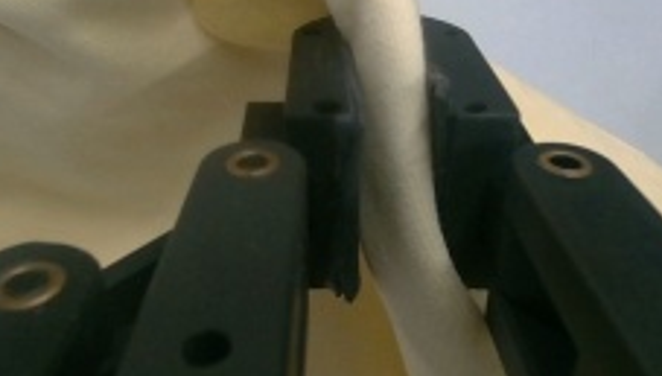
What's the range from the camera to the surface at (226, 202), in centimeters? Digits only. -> 7
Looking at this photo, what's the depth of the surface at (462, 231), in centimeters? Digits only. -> 9
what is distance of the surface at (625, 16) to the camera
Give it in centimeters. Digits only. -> 31
